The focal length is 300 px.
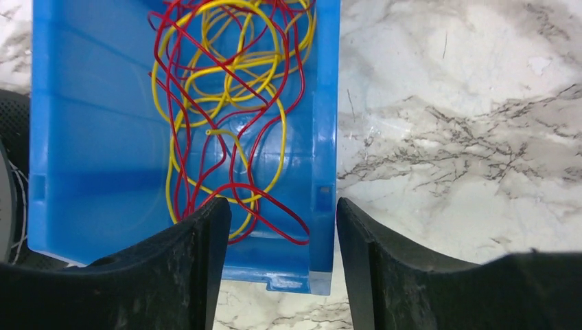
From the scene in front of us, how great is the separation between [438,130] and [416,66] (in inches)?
2.09

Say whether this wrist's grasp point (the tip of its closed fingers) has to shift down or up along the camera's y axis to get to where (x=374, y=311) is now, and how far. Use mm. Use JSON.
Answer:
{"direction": "down", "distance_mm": 21}

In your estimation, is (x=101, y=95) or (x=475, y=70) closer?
(x=101, y=95)

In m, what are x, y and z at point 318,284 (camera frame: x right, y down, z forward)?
(0.014, 0.062, 0.157)

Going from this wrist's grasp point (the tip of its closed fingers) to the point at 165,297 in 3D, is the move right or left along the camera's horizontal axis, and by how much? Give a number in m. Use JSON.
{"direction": "left", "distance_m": 0.027}

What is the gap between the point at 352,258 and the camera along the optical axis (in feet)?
0.361

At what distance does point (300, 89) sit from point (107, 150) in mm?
141

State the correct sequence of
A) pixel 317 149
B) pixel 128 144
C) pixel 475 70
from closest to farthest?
pixel 317 149, pixel 128 144, pixel 475 70

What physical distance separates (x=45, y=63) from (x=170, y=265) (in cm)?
13.5

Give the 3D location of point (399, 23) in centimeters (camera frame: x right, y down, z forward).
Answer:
(8.4, -11.2, 23.1)

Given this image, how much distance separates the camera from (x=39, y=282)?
4.2 cm

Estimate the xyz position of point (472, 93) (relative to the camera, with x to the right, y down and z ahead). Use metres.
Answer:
(0.137, -0.056, 0.226)

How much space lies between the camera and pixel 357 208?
12.5 cm

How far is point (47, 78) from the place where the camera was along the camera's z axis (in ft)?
0.476

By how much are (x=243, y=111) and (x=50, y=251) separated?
0.152 meters

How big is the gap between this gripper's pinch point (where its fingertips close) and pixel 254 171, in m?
0.097

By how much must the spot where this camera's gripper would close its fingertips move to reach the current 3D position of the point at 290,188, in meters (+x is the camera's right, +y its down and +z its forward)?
(0.004, -0.001, 0.090)

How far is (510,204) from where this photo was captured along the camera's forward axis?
0.732 ft

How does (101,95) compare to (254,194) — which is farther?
(254,194)

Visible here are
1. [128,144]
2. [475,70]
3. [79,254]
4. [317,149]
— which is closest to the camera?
[317,149]

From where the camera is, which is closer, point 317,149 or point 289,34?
point 317,149

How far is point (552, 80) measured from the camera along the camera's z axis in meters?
0.219

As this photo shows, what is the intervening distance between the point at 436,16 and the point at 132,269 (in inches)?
10.24

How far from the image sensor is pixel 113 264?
0.070 m

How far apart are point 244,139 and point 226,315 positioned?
15.0cm

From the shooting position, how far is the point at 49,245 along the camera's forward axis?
5.78 inches

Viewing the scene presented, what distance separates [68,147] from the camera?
156mm
